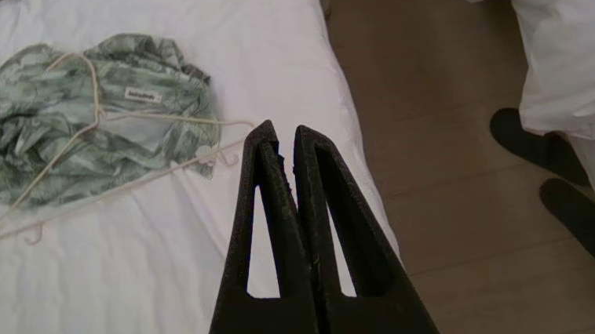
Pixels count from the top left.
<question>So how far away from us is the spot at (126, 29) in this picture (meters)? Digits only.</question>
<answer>0.820</answer>
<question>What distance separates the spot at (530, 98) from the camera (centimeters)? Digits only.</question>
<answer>88.2</answer>
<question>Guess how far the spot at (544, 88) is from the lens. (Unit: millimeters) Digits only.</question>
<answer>839</answer>
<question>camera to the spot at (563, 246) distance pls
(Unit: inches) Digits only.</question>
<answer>48.1</answer>
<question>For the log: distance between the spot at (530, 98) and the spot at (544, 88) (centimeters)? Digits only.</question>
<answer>4.4</answer>
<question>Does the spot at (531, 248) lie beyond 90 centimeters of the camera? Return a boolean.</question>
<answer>True</answer>
